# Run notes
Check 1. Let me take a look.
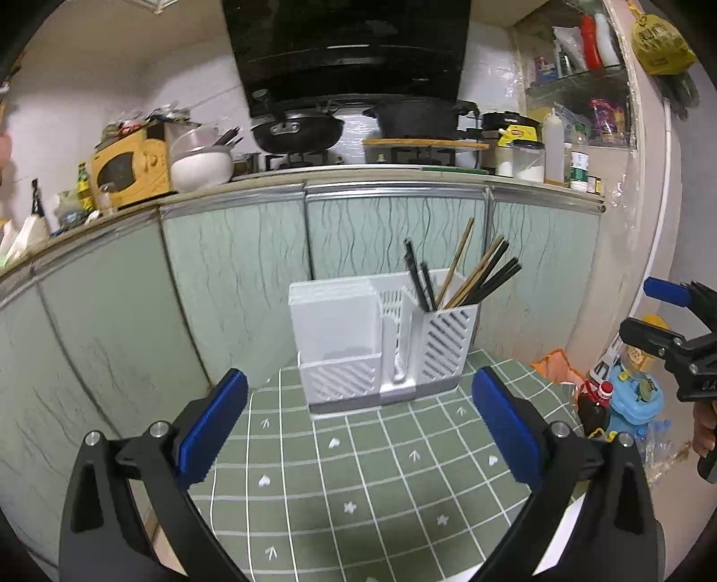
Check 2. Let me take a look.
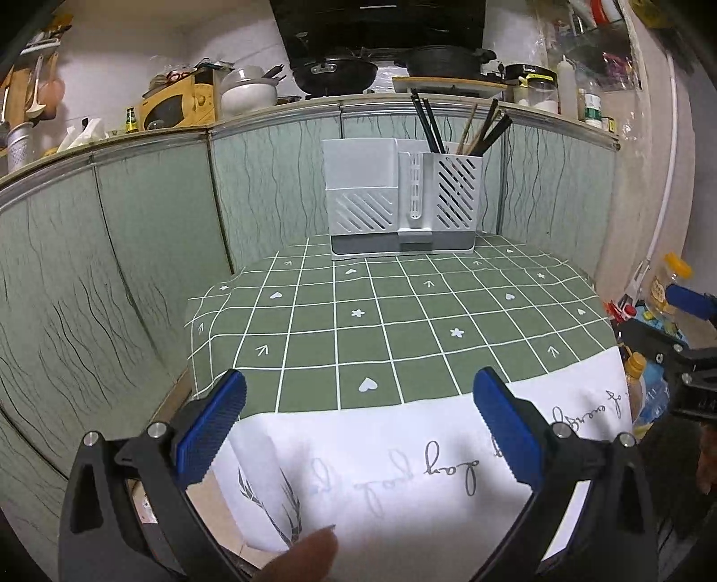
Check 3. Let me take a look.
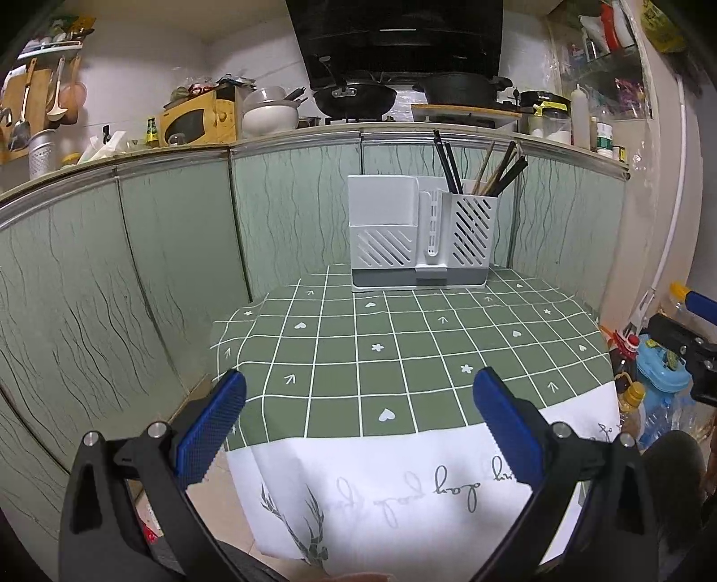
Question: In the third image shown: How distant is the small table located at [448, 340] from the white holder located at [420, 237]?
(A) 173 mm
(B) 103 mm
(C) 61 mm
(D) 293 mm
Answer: (A) 173 mm

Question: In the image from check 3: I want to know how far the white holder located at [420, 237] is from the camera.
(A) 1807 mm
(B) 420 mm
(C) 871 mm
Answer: (B) 420 mm

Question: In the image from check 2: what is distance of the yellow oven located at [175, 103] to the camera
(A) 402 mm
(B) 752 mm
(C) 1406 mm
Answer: (B) 752 mm

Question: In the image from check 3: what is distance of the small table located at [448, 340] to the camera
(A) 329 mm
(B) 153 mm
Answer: (A) 329 mm

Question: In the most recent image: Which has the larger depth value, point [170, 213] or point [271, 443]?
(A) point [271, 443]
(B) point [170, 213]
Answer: (B) point [170, 213]

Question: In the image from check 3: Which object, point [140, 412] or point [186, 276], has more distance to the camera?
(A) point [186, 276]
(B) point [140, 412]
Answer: (A) point [186, 276]

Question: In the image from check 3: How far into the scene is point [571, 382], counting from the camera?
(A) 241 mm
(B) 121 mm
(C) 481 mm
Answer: (A) 241 mm

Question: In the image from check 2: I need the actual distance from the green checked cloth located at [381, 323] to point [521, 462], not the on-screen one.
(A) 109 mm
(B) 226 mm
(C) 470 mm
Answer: (B) 226 mm

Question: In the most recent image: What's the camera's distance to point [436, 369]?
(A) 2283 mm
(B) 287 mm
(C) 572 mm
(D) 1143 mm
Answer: (B) 287 mm

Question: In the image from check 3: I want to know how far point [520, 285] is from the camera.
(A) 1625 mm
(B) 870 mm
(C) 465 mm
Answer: (C) 465 mm

